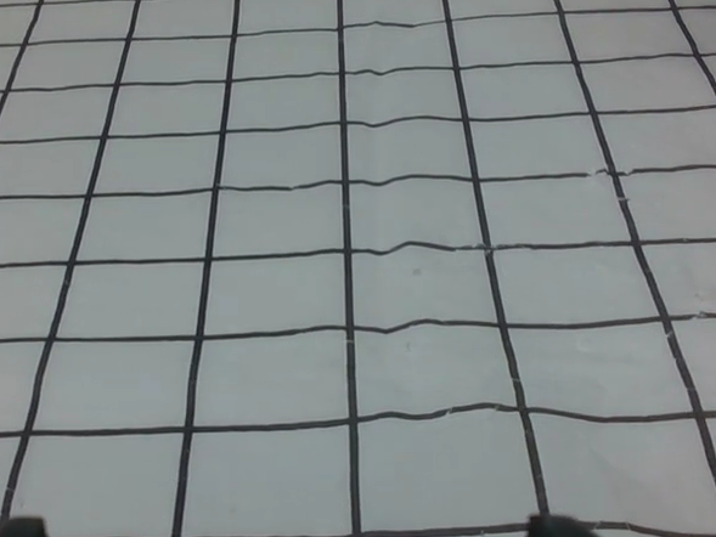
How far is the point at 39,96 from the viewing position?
1.431ft

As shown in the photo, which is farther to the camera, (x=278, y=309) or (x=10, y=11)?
(x=10, y=11)

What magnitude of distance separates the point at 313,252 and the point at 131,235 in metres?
0.06

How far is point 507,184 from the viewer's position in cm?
38.8

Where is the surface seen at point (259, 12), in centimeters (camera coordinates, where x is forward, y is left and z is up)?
(48.9, 4.4, 11.3)

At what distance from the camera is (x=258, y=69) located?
0.45 metres

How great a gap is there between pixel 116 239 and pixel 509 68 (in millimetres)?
179

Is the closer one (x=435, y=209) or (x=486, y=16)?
(x=435, y=209)

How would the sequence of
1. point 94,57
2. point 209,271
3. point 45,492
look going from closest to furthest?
point 45,492, point 209,271, point 94,57

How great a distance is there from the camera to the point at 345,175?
393 millimetres

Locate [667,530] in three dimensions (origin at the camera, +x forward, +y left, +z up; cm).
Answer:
(27.1, -7.5, -6.4)

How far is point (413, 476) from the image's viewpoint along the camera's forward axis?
28.4cm

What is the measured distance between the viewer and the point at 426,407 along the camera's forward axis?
30.3 centimetres

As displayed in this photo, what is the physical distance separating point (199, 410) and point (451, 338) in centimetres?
7.7

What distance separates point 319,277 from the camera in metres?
0.35

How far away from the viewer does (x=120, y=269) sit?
352 mm

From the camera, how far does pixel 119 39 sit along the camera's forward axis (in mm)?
471

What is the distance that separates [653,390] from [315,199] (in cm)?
13.3

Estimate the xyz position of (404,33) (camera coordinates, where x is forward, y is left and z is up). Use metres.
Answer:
(0.473, -0.019, 0.099)

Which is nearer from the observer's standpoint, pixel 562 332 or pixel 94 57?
pixel 562 332

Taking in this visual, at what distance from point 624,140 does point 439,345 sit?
0.13 metres

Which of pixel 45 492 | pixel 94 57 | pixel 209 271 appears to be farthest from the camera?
pixel 94 57

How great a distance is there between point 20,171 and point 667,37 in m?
0.27
